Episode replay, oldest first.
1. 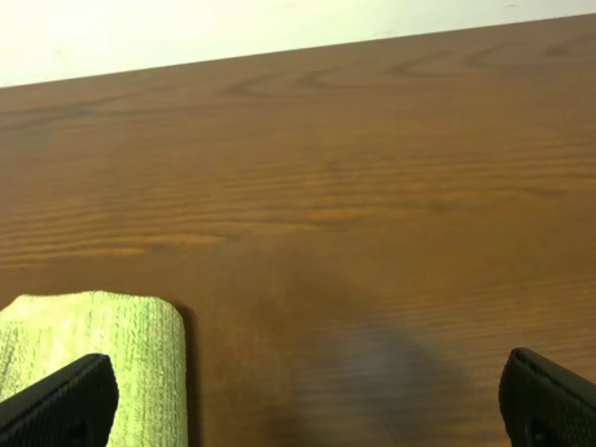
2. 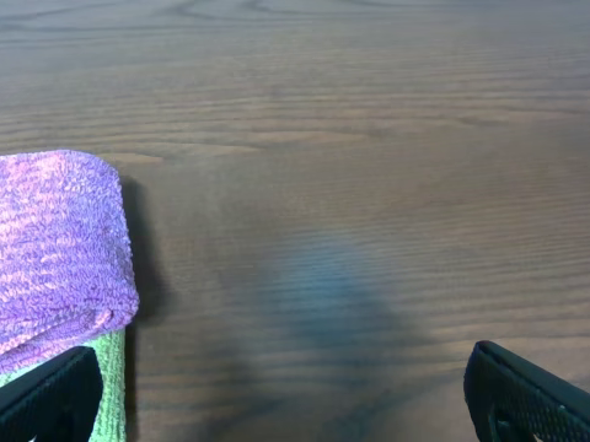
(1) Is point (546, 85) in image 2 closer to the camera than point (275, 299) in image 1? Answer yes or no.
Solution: no
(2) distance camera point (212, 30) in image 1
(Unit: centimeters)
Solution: about 56.3 centimetres
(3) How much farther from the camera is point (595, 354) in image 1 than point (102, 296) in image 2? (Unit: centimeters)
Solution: 6.6 centimetres
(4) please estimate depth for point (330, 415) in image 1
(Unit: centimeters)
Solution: about 22.3 centimetres
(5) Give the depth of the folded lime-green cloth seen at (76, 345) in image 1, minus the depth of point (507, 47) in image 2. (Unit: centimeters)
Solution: -18.0 centimetres
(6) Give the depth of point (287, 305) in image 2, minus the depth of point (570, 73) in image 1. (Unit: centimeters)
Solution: -24.3 centimetres
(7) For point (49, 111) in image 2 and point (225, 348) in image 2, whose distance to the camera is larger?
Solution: point (49, 111) in image 2
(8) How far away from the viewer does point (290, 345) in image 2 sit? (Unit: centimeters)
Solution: about 21.2 centimetres
